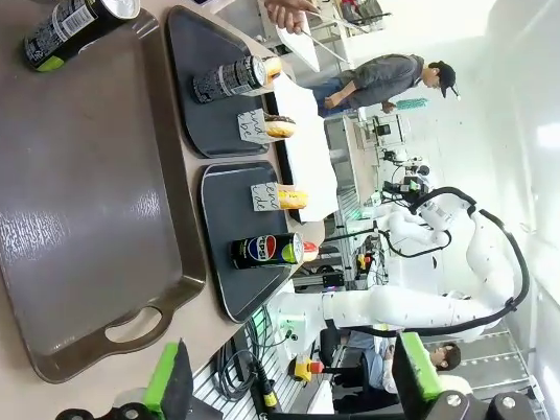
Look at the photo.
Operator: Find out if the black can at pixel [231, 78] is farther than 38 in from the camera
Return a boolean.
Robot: false
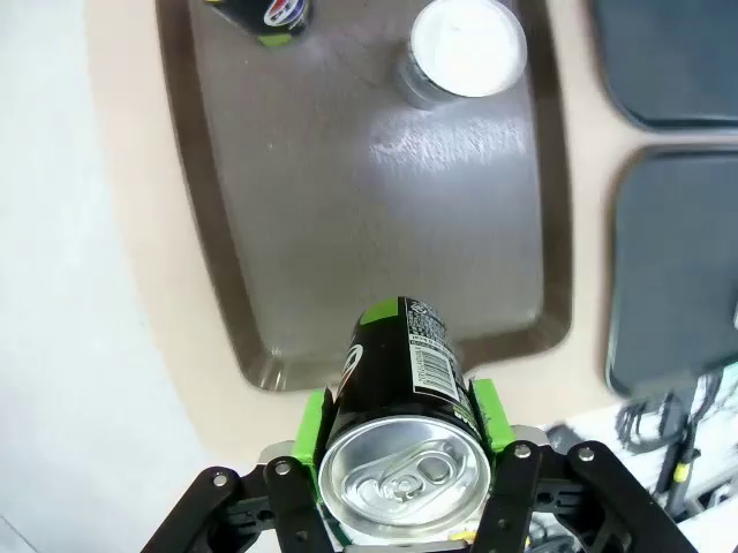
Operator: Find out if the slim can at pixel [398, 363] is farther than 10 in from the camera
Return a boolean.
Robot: false
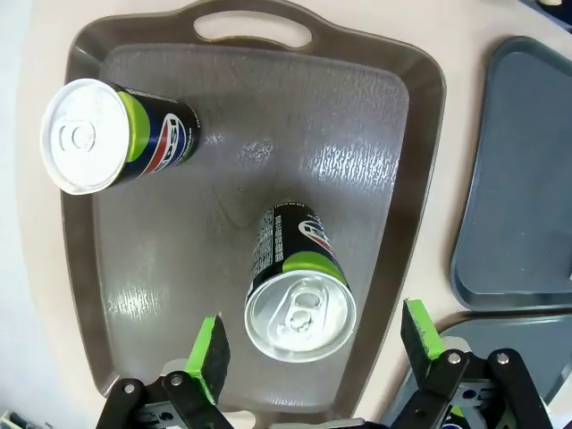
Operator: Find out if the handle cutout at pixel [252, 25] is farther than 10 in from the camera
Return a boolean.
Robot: false
